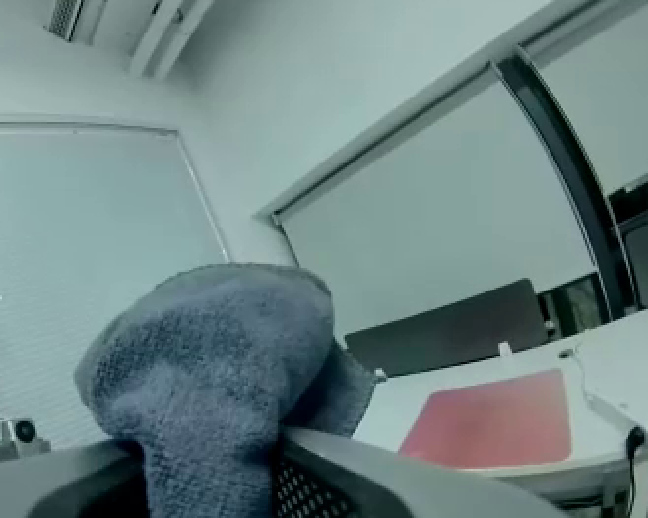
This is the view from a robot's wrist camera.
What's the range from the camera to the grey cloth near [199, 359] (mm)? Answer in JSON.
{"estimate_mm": 81}
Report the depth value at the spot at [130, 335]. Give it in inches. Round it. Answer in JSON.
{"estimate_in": 3}
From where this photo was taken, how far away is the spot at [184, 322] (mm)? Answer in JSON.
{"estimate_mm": 84}
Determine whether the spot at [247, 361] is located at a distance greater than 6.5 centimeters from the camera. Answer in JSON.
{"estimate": true}
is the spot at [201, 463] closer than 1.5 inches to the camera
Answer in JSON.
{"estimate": false}
